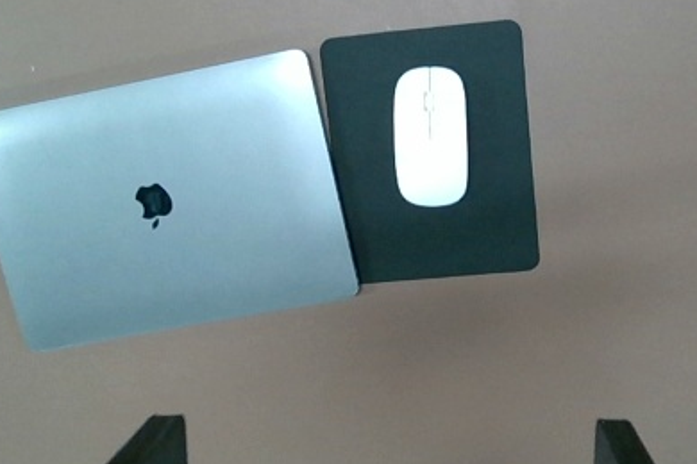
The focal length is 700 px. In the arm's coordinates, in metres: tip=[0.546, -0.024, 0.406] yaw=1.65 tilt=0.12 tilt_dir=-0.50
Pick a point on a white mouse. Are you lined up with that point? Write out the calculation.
White mouse: at (433, 170)
Where the gripper would land: (456, 156)
Offset right in the picture ≈ -0.019 m
Offset up in the picture ≈ -0.011 m
Picture right, in the arm's axes = (cos(yaw), sin(yaw)) = (cos(1.65), sin(1.65)) = (-0.079, 0.997)
Picture up, in the arm's axes = (-sin(yaw), cos(yaw)) = (-0.997, -0.079)
Move = offset right × picture right + offset up × picture up = -0.019 × (-0.079, 0.997) + (-0.011) × (-0.997, -0.079) = (0.012, -0.018) m
New position = tip + move = (0.546, -0.024) + (0.012, -0.018) = (0.558, -0.042) m
Distance to move = √(0.012² + (-0.018)²) = 0.022 m
Lined up (within 0.02 m)? 0.022 ≥ 0.02, so no
